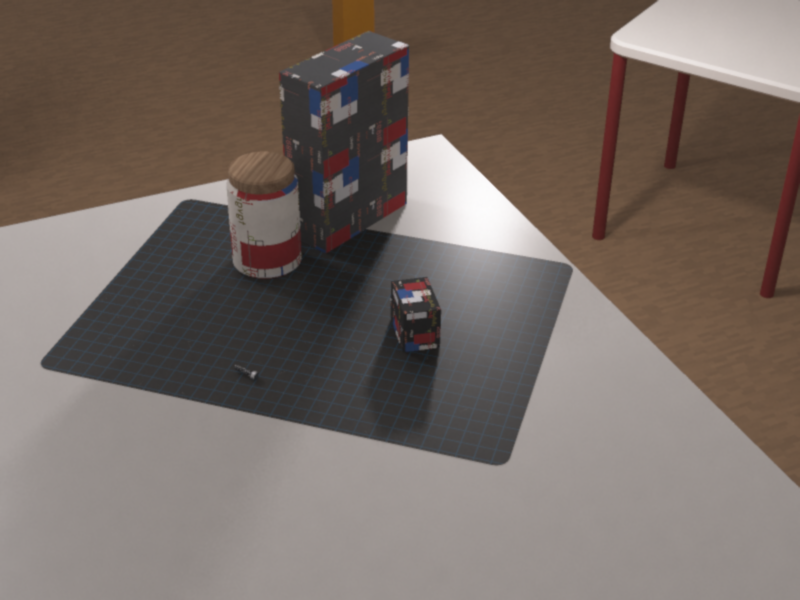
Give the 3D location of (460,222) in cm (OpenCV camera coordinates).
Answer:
(7.5, -9.6, 148.6)

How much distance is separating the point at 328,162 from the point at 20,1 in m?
2.670

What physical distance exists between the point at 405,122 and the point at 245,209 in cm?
24.3

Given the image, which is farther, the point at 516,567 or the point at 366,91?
the point at 366,91

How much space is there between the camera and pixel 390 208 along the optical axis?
1.494m

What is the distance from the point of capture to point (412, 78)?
326.5cm

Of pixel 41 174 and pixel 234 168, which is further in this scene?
pixel 41 174

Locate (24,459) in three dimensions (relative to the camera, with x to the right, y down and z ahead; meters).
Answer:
(-0.355, 0.151, 1.138)

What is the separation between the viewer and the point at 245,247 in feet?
4.450

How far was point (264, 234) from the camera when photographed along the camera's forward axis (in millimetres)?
1341

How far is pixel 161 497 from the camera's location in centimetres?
109.9

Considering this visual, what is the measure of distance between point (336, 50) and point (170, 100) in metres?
1.859

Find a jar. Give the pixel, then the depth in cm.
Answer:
(264, 215), 132.6 cm

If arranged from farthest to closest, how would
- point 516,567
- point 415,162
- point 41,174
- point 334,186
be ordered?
point 41,174 → point 415,162 → point 334,186 → point 516,567

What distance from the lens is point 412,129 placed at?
3.026 m

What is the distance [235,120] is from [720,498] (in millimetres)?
2176

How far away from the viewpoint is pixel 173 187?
109.65 inches

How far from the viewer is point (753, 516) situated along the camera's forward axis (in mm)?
1085
